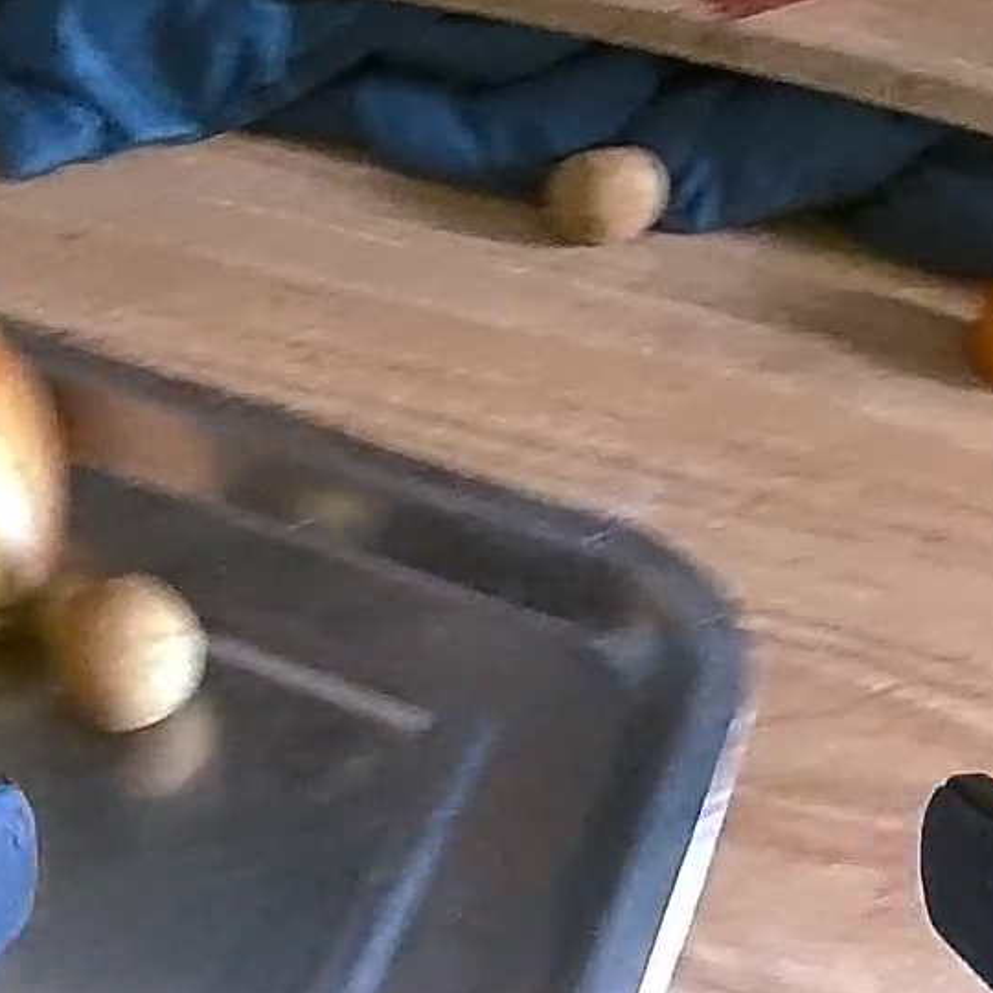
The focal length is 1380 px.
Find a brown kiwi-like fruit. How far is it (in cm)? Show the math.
Location: (133, 653)
Edges: (53, 671), (204, 632)
Size in pixels = √((204 − 53)² + (671 − 632)²) = 156 px
Real size ≈ 2.9 cm
Depth = focal length × real size / size in pixels = 1380 × 2.9 / 156 = 25.7 cm
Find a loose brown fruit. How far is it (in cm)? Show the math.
Location: (605, 197)
Edges: (543, 196), (666, 196)
Size in pixels = 666 − 543 = 123 px
Real size ≈ 3.3 cm
Depth = focal length × real size / size in pixels = 1380 × 3.3 / 123 = 37.0 cm
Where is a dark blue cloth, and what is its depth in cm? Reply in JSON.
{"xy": [464, 111], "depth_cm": 38.1}
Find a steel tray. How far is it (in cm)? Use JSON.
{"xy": [611, 754], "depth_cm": 25.4}
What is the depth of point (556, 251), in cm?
37.1
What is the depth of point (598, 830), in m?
0.24
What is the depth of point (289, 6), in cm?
37.0
